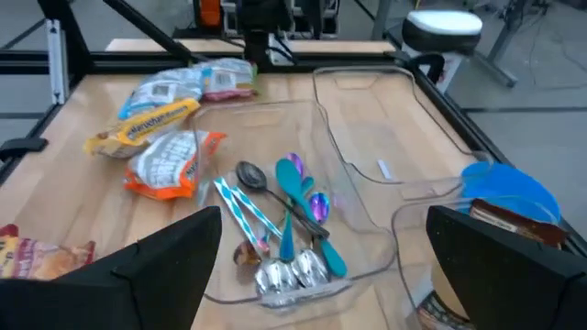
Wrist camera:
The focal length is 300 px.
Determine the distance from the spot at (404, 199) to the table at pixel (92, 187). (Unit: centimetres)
44.2 centimetres
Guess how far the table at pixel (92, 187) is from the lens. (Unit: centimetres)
41.4 centimetres
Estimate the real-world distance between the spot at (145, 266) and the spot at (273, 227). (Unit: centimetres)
30.5 centimetres
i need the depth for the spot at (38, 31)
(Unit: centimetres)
250.6 centimetres
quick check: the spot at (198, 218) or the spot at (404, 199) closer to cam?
the spot at (198, 218)
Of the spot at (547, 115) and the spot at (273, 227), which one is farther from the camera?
the spot at (547, 115)
